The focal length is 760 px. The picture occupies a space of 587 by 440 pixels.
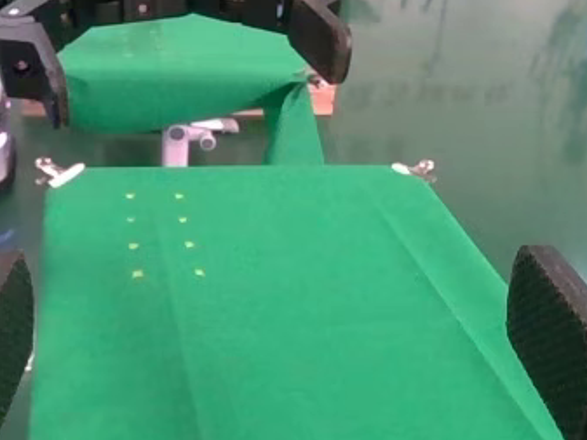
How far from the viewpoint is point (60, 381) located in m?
0.732

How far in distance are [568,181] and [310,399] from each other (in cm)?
197.8

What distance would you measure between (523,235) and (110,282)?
1613 millimetres

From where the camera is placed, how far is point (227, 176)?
1.145m

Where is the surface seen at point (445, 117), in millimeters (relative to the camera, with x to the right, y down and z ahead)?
(549, -378, 2860)

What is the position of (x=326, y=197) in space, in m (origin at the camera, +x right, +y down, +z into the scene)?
(0.045, -0.033, 1.117)

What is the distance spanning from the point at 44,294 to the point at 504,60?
2.915 meters

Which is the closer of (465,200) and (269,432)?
(269,432)

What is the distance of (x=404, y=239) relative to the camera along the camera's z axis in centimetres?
104.0

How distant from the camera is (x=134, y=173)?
111.7 cm

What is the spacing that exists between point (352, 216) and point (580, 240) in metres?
1.372

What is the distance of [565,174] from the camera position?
256.2 cm

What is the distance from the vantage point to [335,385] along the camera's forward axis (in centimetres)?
78.3

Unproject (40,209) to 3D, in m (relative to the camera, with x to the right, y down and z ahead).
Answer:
(-0.693, -0.029, 2.028)

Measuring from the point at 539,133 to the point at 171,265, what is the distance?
216.0 centimetres

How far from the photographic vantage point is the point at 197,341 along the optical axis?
81.4cm

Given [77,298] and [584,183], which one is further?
[584,183]

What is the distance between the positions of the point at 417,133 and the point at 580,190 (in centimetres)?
57.6

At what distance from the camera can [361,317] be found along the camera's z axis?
881 mm

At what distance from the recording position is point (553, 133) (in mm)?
2805

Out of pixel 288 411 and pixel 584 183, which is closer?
pixel 288 411
